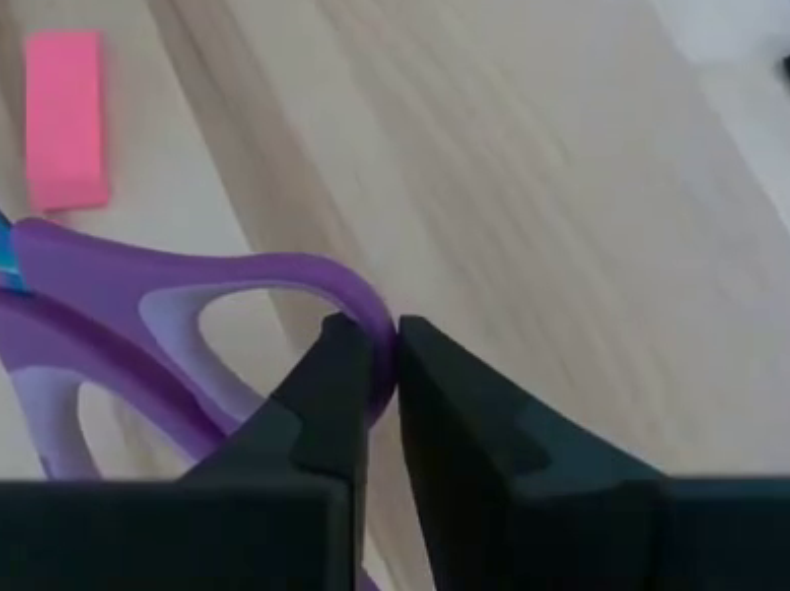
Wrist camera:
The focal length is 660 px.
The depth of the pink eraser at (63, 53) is 18.0 centimetres.
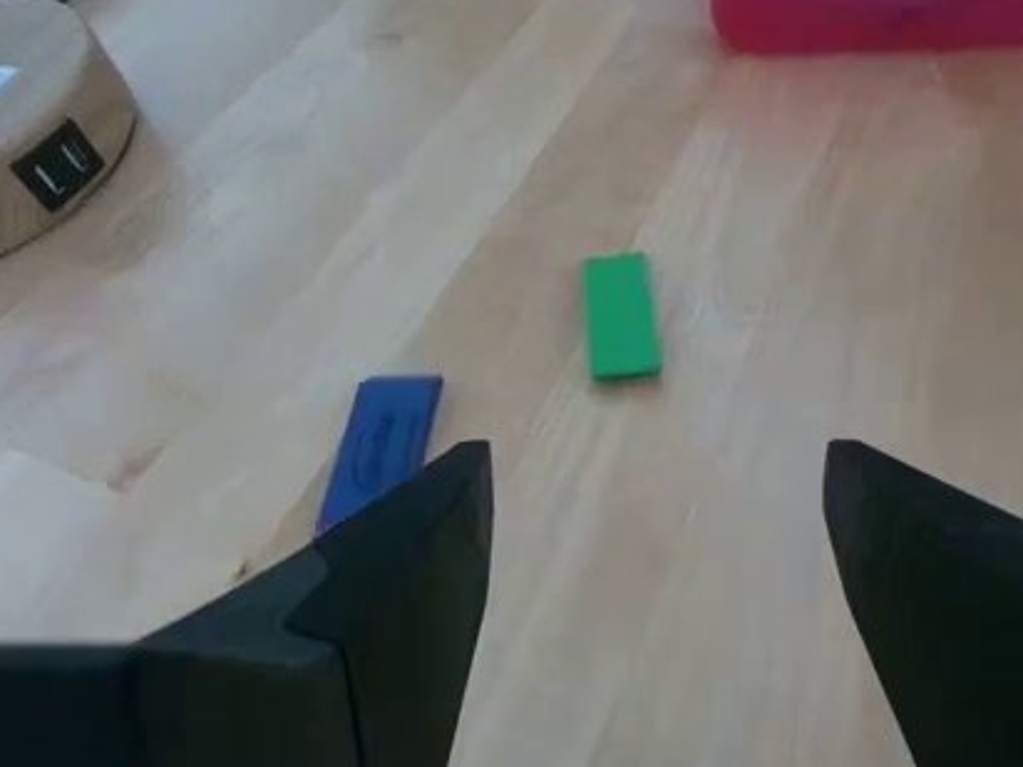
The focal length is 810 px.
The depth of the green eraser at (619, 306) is 22.4 centimetres.
